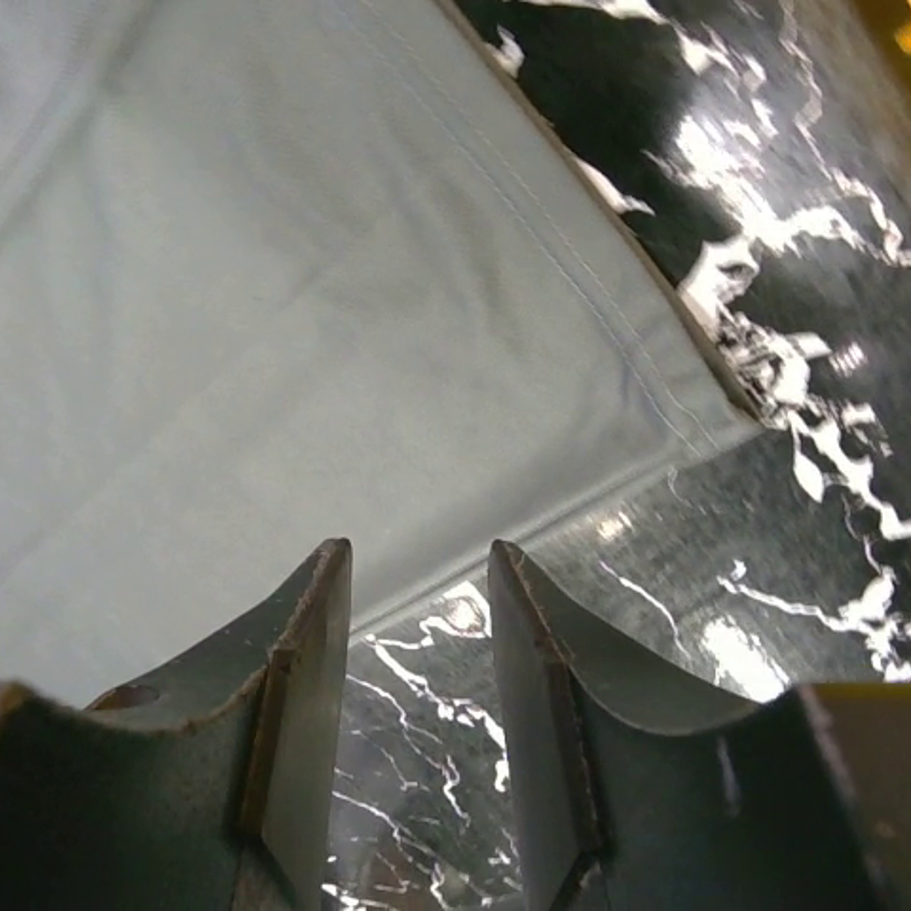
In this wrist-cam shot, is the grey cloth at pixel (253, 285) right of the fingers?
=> no
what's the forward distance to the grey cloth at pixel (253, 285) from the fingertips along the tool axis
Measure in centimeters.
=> 10.7 cm along the approach axis.
